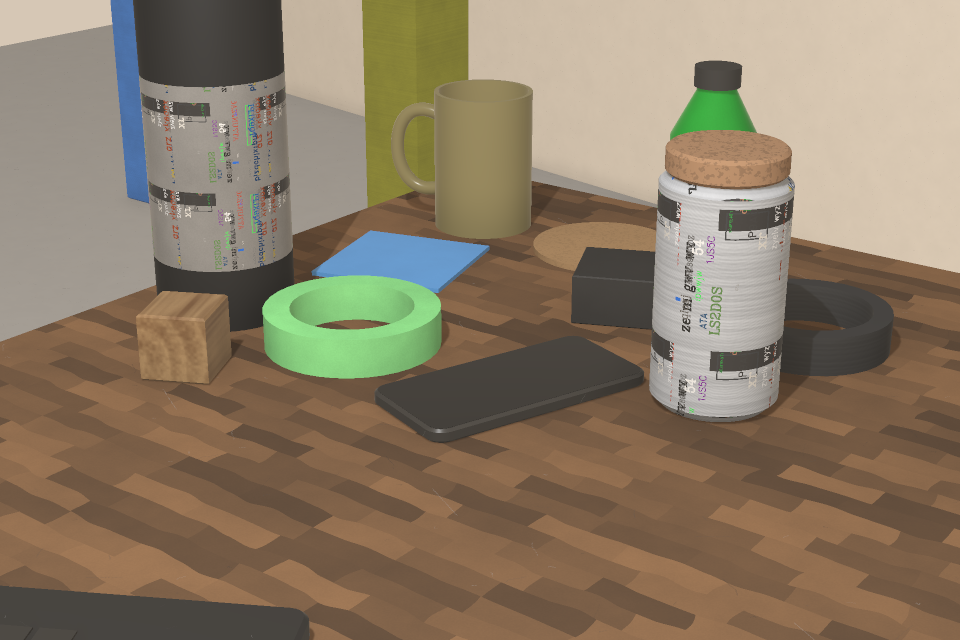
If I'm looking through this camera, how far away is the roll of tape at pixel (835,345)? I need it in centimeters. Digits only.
89.1
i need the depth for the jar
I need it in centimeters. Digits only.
80.3
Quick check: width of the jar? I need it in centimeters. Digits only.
7.0
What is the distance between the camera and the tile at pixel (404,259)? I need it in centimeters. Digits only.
107.7
